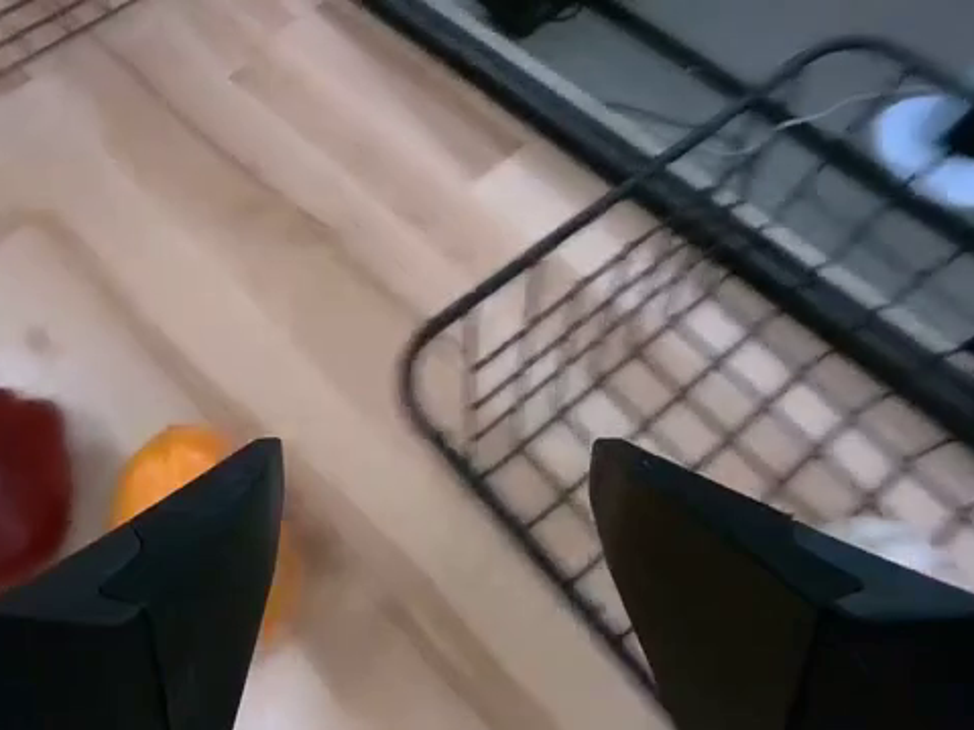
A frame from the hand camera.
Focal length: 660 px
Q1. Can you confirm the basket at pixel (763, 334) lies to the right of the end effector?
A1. yes

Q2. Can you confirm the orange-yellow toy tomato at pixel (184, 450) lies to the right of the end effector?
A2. no

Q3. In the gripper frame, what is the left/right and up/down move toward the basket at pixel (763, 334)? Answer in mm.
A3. right: 168 mm and down: 43 mm

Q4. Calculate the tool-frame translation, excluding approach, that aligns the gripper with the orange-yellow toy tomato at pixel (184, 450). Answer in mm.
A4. left: 87 mm and down: 60 mm

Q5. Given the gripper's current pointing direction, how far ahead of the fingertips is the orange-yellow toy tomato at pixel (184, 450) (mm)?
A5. about 120 mm

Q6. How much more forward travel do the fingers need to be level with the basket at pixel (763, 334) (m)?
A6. about 0.205 m

